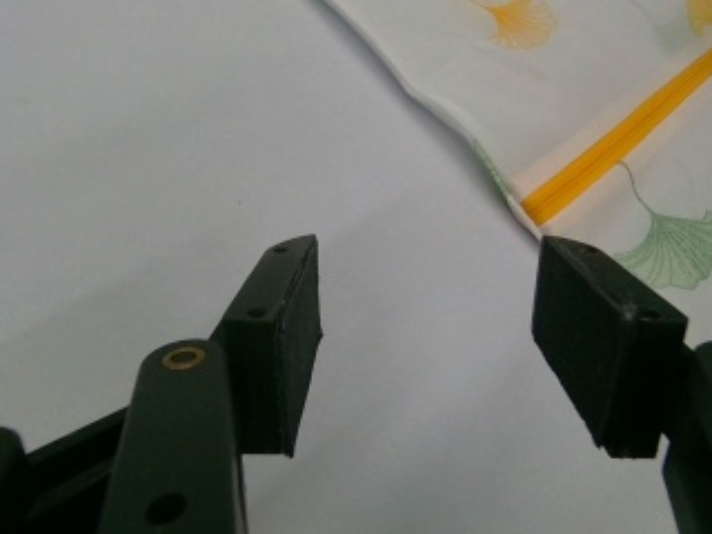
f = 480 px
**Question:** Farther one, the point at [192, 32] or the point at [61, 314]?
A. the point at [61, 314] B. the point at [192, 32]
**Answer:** B. the point at [192, 32]

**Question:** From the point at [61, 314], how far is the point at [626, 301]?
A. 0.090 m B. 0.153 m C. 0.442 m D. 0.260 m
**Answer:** B. 0.153 m

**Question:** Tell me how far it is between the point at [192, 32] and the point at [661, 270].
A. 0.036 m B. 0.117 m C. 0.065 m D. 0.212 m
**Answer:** D. 0.212 m

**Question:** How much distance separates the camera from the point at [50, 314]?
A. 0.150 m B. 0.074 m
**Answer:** A. 0.150 m

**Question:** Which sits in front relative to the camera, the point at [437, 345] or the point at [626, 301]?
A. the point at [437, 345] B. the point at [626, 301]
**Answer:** B. the point at [626, 301]

